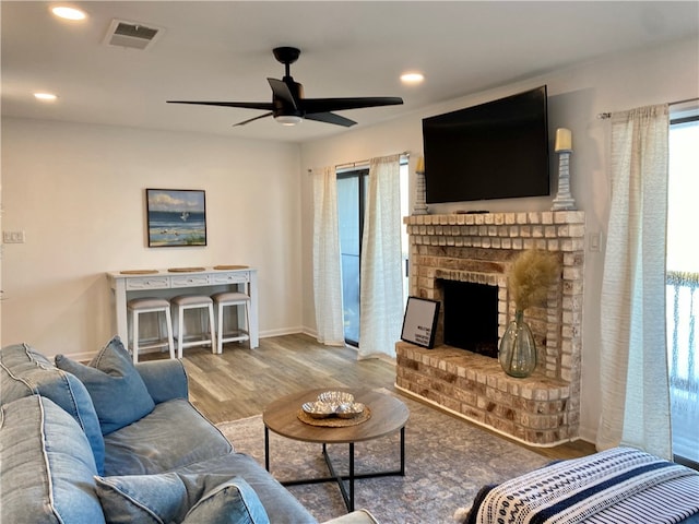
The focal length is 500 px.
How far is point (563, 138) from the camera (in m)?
3.264
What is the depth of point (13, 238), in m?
4.930
